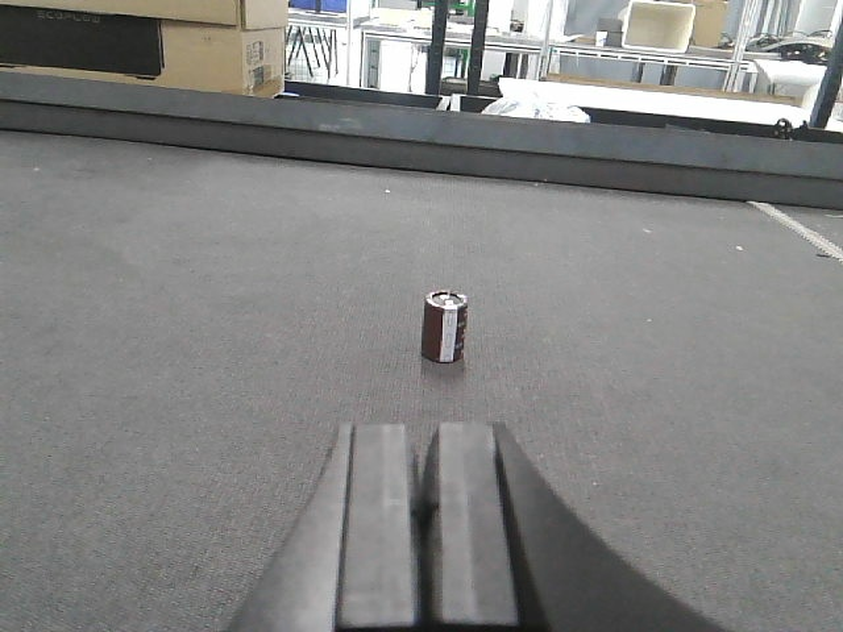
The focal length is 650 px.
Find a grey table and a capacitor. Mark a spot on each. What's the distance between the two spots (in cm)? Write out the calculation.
Grey table: pixel (198, 328), depth: about 46.9 cm
Capacitor: pixel (444, 328), depth: about 43.6 cm
Offset across the image: about 17.5 cm
Depth offset = 46.9 - 43.6 = 3.3 cm
Straight-line distance = sqrt(offset across the image^2 + depth offset^2) = sqrt(17.5^2 + 3.3^2) = 17.8 cm
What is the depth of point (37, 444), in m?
0.34
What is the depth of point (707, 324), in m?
0.53
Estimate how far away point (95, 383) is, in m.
0.40
